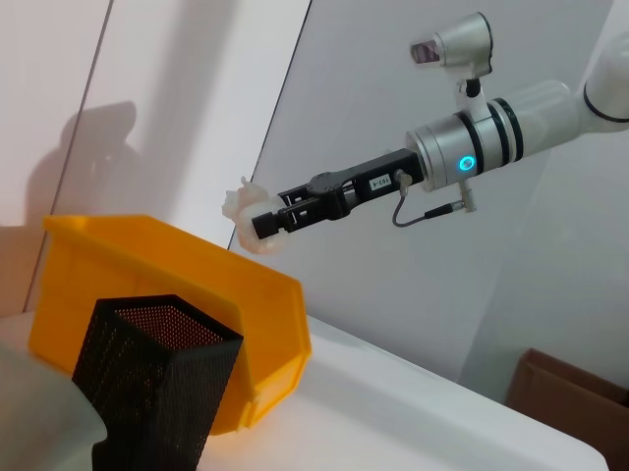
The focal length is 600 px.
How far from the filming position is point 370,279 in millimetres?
909

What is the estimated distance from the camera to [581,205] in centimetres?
261.7

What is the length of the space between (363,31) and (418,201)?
0.26 m

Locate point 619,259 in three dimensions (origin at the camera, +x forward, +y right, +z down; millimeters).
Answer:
(2614, 1346, 91)

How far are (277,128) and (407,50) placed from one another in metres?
0.22

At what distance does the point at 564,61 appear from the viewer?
80.9cm

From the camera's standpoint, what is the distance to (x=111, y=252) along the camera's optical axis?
1.533 feet

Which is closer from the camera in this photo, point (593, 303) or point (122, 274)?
point (122, 274)

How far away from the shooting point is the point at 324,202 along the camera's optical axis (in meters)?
0.55

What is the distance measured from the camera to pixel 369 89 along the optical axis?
2.902 ft

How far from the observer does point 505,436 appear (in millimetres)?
711

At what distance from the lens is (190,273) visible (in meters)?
0.59

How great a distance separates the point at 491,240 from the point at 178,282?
1.787 feet

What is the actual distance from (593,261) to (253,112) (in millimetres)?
2234

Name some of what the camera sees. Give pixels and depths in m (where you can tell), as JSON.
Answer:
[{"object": "brown cardboard box", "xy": [570, 402], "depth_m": 2.363}, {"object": "white paper ball", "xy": [243, 205]}]

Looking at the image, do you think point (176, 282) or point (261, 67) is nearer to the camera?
point (176, 282)

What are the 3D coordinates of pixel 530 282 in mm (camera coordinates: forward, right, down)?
(2713, 1000, 196)

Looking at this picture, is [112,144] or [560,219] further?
[560,219]
